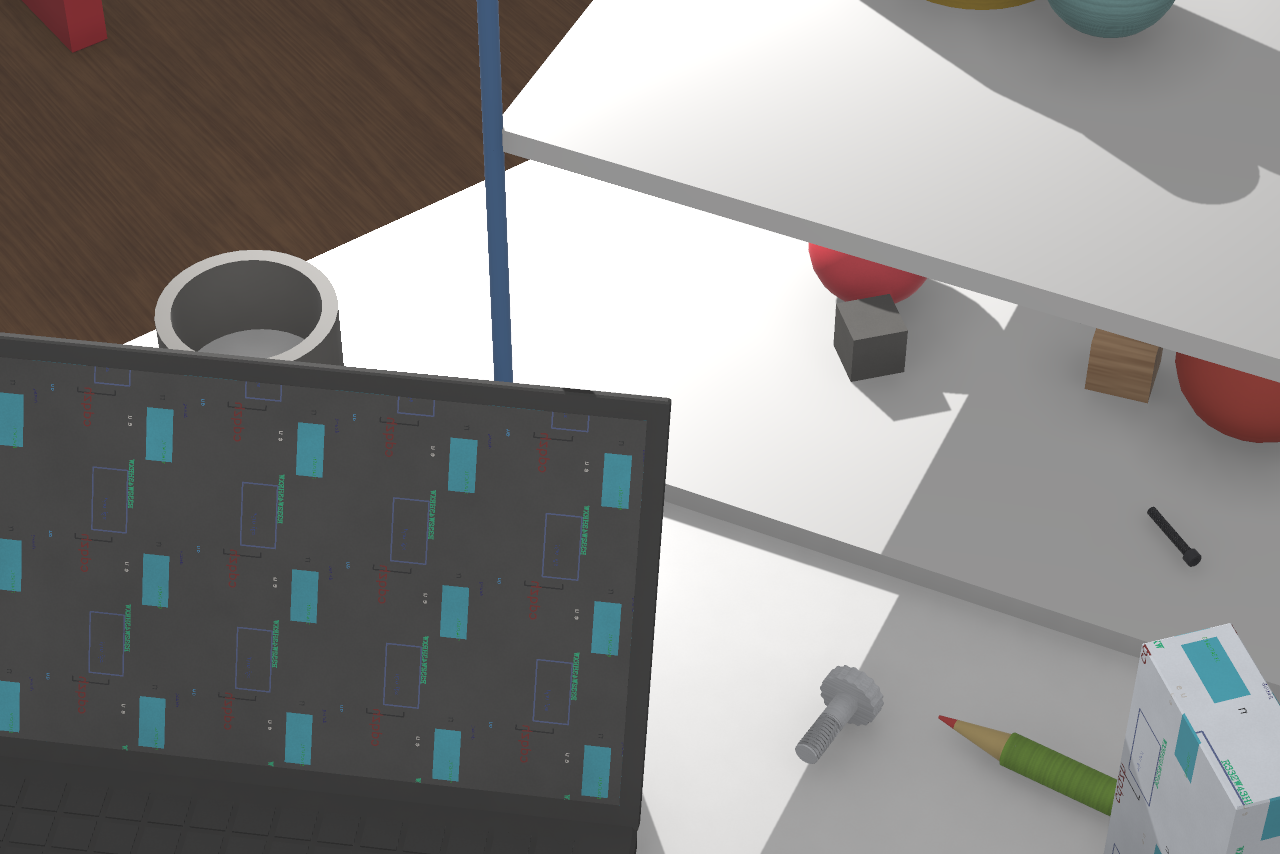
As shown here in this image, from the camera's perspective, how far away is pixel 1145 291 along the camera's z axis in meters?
1.248

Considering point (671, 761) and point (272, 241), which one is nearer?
point (671, 761)

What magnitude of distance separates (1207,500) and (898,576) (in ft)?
0.518

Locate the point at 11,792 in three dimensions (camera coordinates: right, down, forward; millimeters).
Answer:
(-278, 162, 1298)

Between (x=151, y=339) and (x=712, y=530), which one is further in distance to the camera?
(x=151, y=339)

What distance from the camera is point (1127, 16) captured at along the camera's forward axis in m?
1.339

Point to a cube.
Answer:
(1122, 366)

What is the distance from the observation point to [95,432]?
1268 mm

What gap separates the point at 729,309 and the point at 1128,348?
0.686 feet

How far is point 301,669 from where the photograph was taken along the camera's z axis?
1.285m

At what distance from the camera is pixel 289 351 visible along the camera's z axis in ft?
4.760

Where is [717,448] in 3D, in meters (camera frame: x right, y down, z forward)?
(0.038, 0.011, 1.453)

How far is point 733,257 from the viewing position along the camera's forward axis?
1556 millimetres

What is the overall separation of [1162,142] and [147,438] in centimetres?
47.0

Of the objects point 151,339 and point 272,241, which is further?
point 272,241

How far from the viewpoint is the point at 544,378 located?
1.489m

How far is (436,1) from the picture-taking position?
324.1 cm

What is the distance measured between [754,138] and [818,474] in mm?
197
